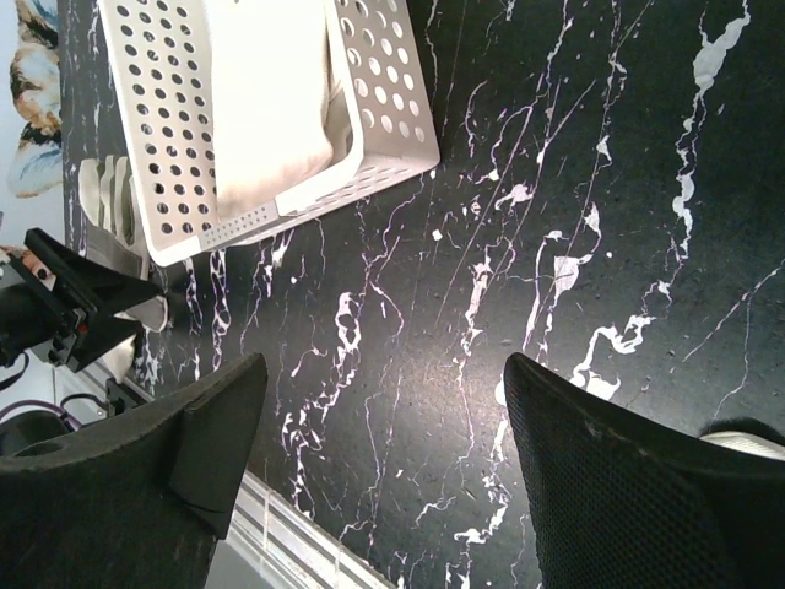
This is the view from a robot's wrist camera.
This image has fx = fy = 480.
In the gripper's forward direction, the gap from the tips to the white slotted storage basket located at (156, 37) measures 30.5 cm.
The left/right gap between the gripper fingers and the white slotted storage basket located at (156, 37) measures 17.9 cm to the left.
